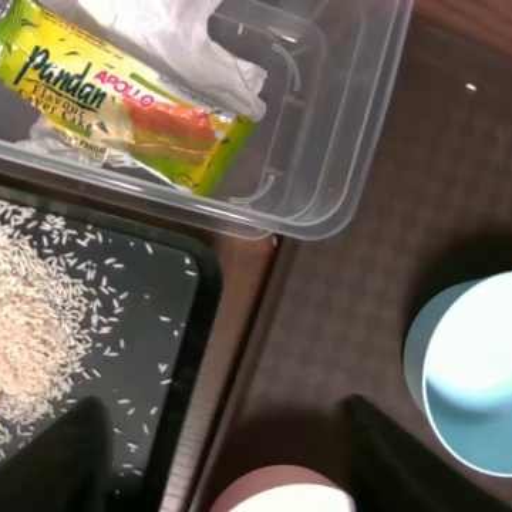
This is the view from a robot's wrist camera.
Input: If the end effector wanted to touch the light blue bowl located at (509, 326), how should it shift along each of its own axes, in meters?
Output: The fingertips will meet the light blue bowl located at (509, 326) after a gripper-frame move of 0.20 m to the right, 0.11 m down and 0.19 m forward.
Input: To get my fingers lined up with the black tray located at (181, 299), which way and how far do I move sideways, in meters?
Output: Roughly 0.02 m to the left for the black tray located at (181, 299).
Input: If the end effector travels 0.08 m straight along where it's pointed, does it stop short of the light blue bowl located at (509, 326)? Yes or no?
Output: yes
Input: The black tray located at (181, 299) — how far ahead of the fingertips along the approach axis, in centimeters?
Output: 18 cm along the approach axis.
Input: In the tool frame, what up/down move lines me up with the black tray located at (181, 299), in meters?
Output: The TCP, moving up or down in the gripper's frame to center on the black tray located at (181, 299), needs to go 0.08 m down.
